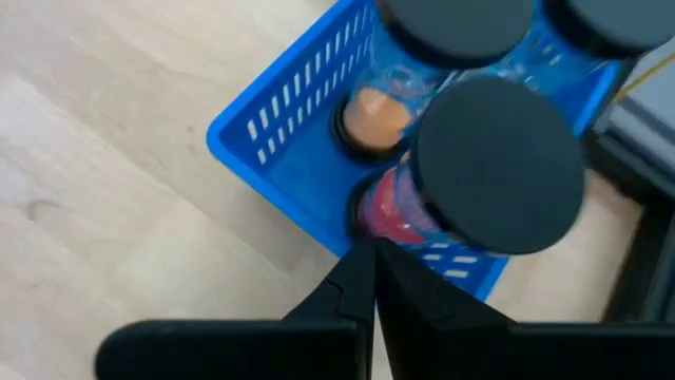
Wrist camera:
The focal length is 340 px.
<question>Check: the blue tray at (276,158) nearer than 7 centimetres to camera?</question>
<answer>No</answer>
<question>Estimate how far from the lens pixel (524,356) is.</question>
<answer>About 3.5 centimetres</answer>
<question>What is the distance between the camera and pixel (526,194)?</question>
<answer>About 7.5 centimetres</answer>
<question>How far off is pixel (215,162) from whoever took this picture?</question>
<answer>About 17.4 centimetres</answer>
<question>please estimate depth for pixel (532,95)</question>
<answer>About 8.1 centimetres</answer>
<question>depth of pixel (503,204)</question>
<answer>About 7.4 centimetres</answer>
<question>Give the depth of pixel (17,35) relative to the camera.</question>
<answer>About 17.2 centimetres</answer>
